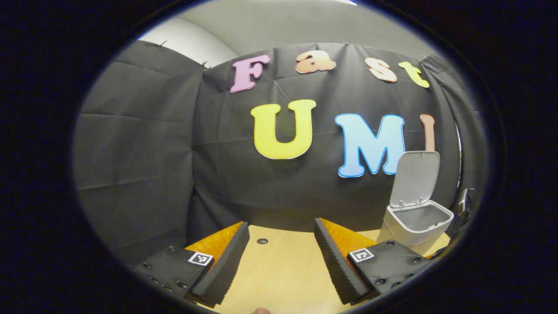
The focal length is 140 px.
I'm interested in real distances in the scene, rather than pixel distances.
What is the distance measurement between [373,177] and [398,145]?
0.739ft

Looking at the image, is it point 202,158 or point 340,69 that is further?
point 202,158

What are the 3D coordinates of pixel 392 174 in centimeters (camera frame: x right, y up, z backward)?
(55.4, -8.0, -52.1)

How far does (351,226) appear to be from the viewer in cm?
59.8

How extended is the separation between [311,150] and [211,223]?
2.981 feet

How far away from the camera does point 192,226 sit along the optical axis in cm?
75.7

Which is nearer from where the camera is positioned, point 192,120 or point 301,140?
point 301,140

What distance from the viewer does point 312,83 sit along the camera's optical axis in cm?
61.4

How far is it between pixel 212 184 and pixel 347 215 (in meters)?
0.818

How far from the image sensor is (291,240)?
60.3 cm

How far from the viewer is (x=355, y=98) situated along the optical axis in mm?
558

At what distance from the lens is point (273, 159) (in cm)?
68.9

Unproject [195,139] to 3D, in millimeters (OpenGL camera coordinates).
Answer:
(-582, 162, -837)

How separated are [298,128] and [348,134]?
24.0 cm

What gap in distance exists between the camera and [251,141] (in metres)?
0.718

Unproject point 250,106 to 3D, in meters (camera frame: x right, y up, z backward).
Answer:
(-0.160, 0.341, -0.711)

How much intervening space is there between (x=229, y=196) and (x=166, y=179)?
1.389ft

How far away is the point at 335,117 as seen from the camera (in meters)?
0.596

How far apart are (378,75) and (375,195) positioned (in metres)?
0.757

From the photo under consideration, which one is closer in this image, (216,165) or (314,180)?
(314,180)

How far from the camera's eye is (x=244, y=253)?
1.610 ft
